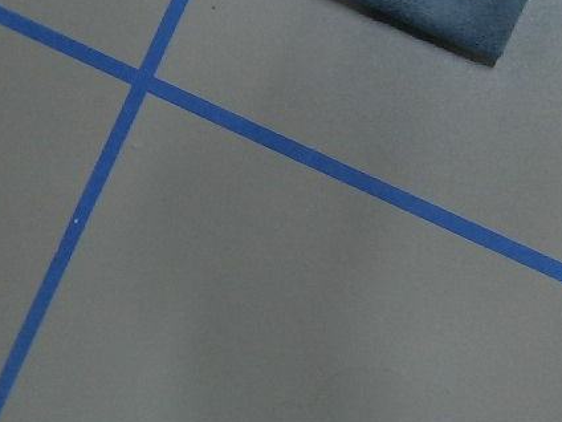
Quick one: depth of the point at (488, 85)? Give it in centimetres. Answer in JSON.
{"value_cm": 34.7}
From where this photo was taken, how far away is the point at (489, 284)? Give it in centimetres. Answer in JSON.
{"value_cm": 34.6}
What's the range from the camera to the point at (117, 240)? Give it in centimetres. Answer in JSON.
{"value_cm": 37.2}
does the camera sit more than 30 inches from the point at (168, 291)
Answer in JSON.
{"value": false}
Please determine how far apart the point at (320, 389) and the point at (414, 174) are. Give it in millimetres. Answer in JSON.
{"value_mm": 137}
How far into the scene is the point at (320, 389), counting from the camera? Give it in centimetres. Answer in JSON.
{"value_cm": 35.6}
